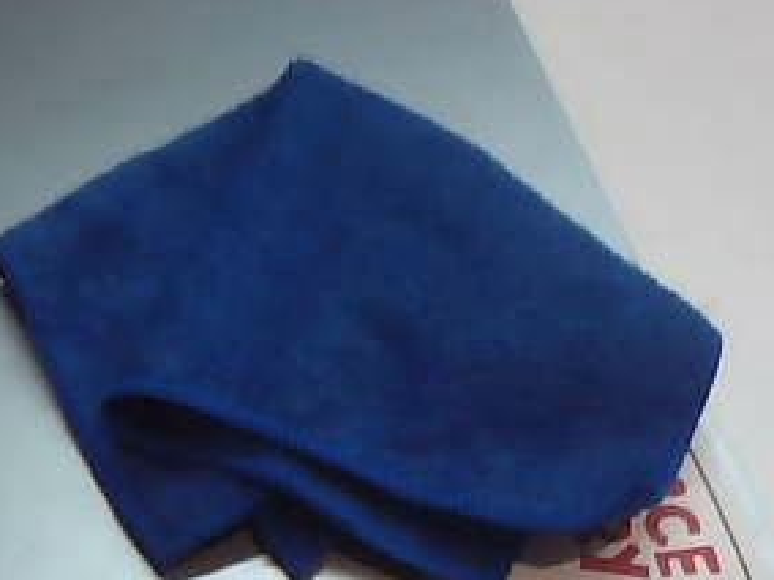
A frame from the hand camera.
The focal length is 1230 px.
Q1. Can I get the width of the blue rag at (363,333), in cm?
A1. 16.0cm

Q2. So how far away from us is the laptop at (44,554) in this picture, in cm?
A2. 34.8cm

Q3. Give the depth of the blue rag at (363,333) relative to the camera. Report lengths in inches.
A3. 13.6in

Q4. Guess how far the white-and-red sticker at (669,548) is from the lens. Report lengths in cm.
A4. 33.8cm

